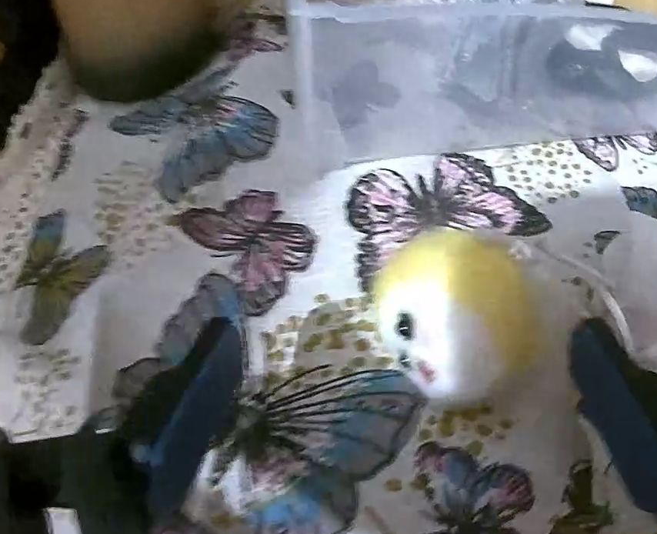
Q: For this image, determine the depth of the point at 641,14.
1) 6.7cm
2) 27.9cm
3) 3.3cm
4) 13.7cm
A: 4
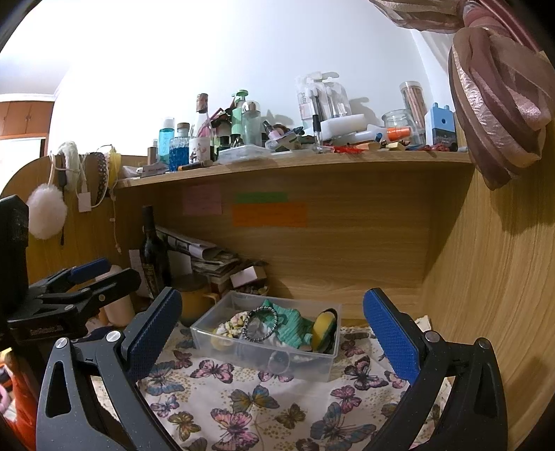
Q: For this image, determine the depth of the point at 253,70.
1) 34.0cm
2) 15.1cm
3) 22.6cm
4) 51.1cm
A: 4
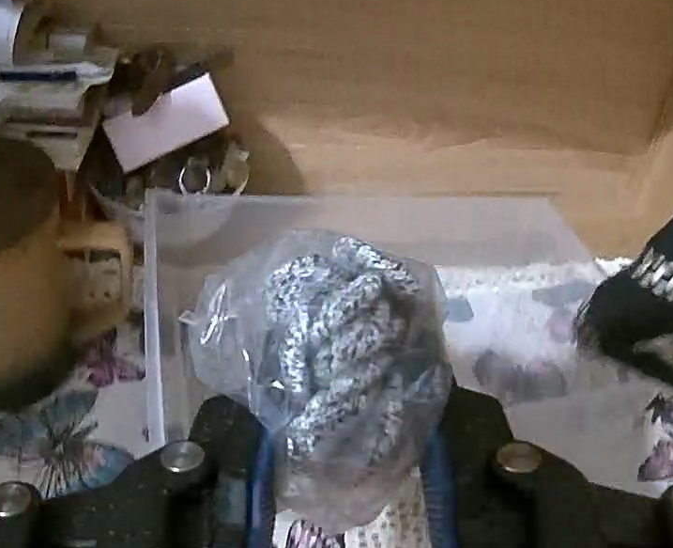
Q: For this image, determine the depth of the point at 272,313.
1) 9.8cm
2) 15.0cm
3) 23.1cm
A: 1
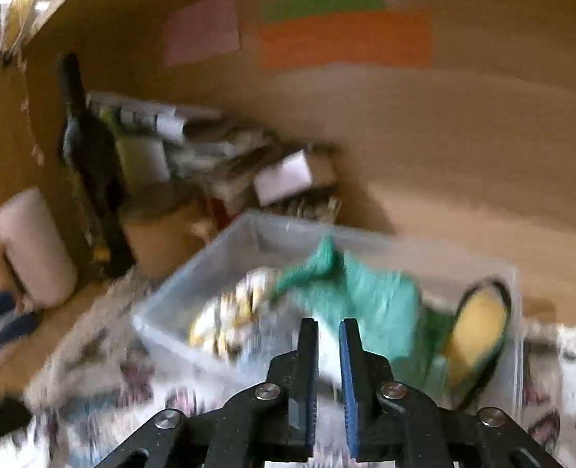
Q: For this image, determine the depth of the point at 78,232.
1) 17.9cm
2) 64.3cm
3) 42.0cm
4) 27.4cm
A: 3
